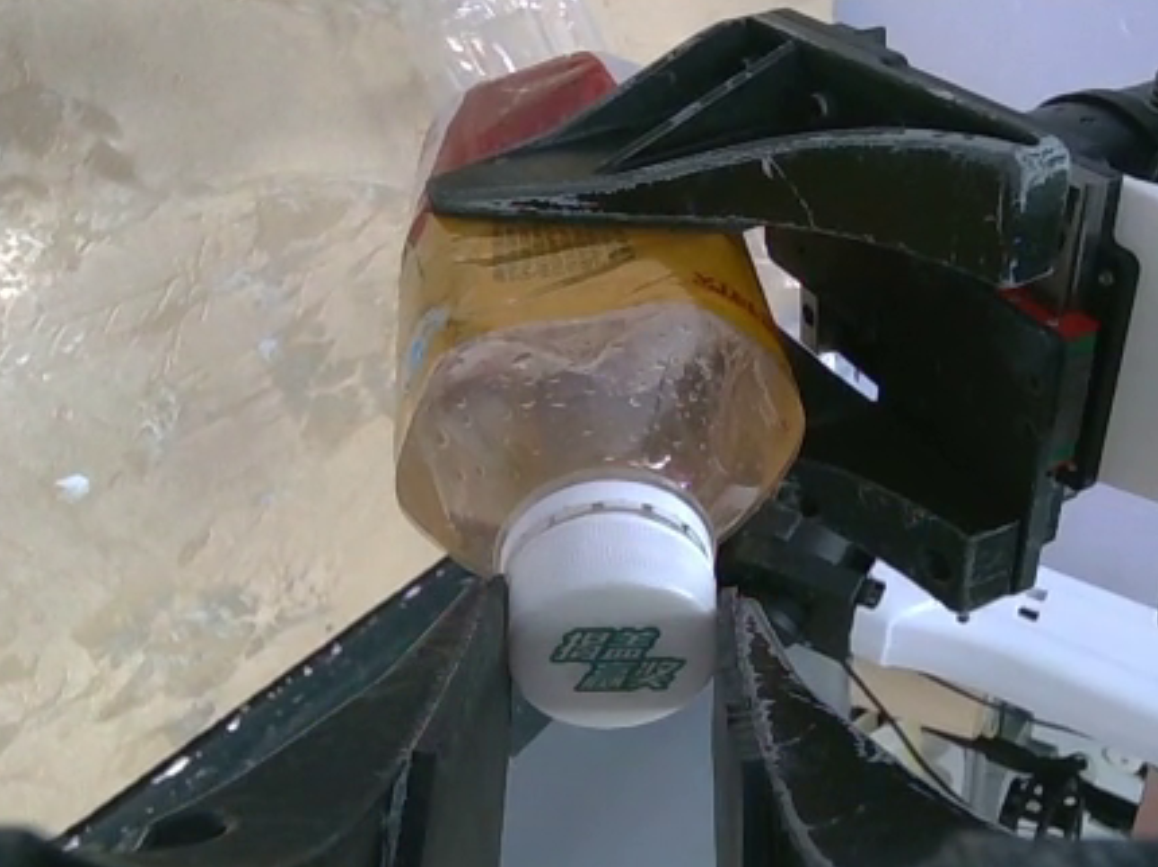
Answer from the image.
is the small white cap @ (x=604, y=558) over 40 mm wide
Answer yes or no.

No.

